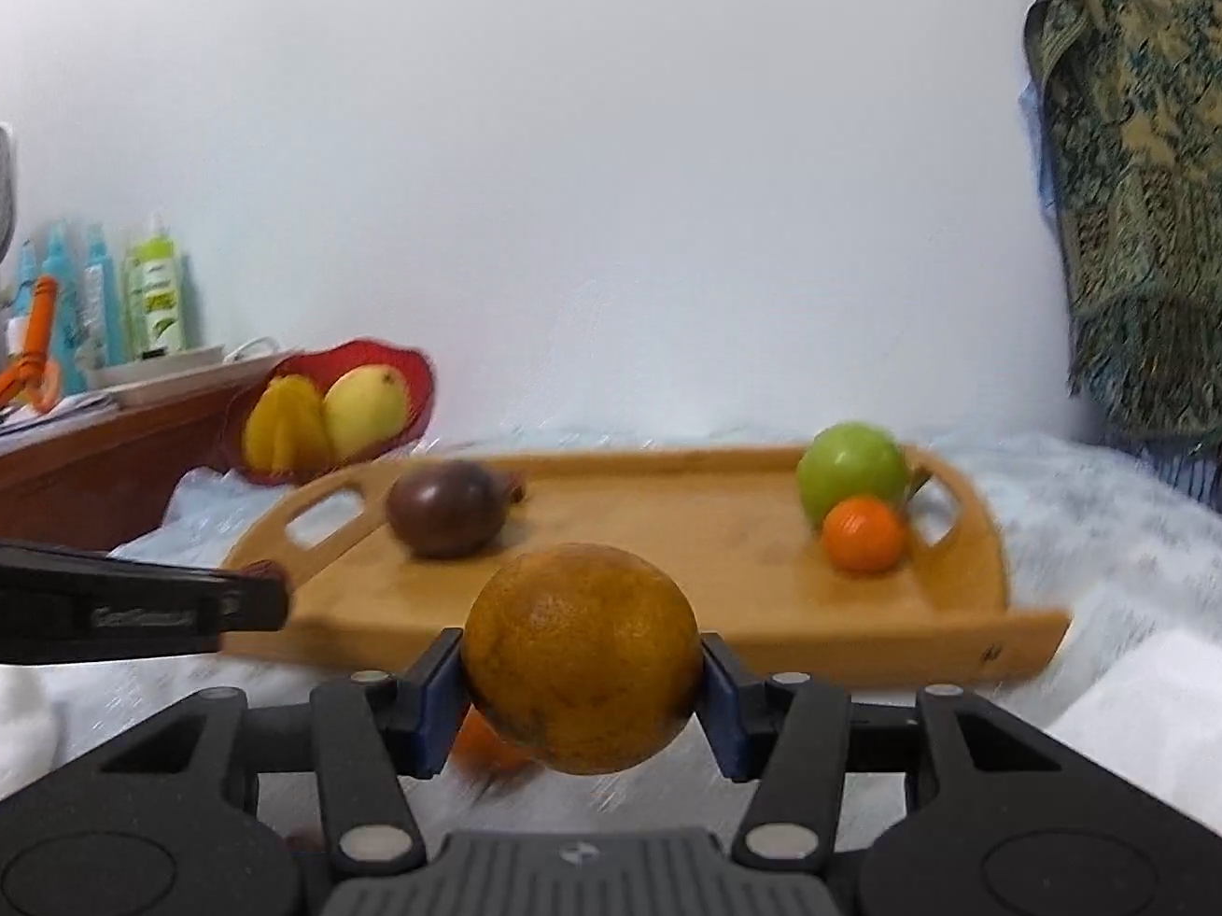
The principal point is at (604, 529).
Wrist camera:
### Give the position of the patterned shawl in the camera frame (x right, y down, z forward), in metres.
0.557, -0.171, 0.486

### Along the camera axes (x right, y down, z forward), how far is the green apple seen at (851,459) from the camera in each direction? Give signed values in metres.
0.128, -0.008, 0.314

